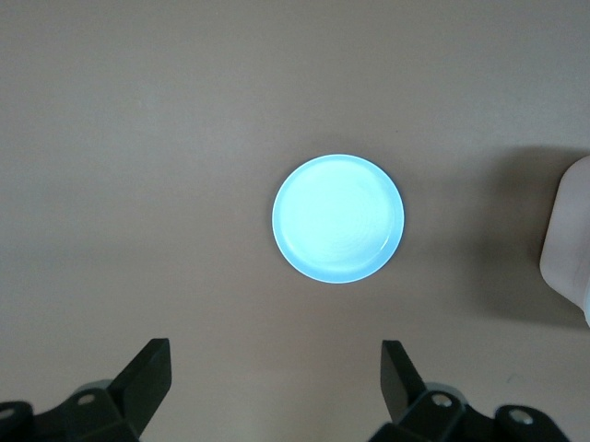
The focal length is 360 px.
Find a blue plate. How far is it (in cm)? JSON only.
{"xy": [338, 218], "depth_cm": 51.5}
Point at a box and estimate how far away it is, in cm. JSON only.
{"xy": [572, 243], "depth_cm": 43.0}
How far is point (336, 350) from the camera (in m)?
0.564
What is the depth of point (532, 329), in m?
0.535
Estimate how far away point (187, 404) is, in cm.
60.3
